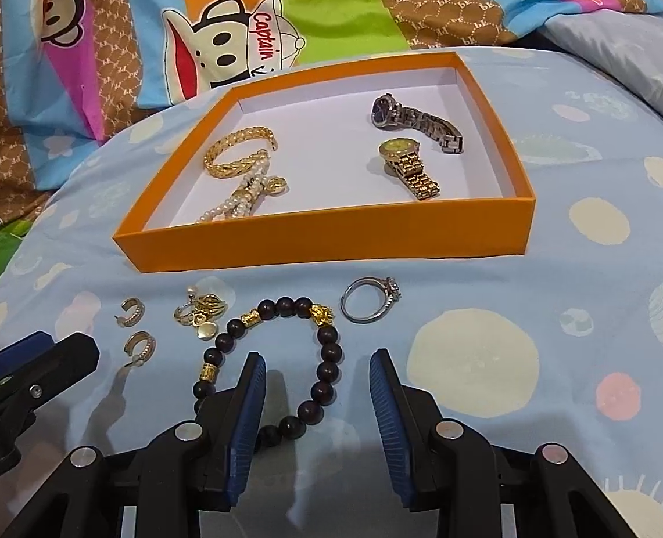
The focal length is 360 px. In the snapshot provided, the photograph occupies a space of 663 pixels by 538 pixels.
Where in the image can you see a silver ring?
(368,300)

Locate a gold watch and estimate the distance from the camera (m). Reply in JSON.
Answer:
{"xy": [411, 169], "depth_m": 0.183}

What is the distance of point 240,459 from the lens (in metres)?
0.075

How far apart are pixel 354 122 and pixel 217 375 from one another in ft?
0.664

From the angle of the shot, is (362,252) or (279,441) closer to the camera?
(279,441)

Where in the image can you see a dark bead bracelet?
[315,372]

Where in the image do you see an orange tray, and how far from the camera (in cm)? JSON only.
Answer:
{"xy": [321, 239], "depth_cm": 15.2}

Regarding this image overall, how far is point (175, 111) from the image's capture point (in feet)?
1.250

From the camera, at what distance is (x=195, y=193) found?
240 millimetres

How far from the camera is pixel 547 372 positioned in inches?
4.20

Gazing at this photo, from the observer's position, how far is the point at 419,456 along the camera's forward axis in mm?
71

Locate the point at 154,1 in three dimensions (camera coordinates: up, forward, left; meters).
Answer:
(0.407, 0.381, 0.261)

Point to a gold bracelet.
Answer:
[240,155]

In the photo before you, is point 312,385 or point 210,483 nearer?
point 210,483

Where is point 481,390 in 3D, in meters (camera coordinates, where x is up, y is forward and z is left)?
(-0.041, 0.110, -0.051)

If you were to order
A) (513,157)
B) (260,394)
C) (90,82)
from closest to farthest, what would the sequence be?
(260,394), (513,157), (90,82)

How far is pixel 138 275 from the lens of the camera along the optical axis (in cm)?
19.5

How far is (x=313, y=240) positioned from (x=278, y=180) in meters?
0.076

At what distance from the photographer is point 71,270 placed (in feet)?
0.737

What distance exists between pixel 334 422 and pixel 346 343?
0.031 meters

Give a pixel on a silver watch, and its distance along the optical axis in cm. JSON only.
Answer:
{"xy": [417, 117], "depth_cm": 22.5}

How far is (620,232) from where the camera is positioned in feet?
0.440

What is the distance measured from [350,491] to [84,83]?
2.413 feet
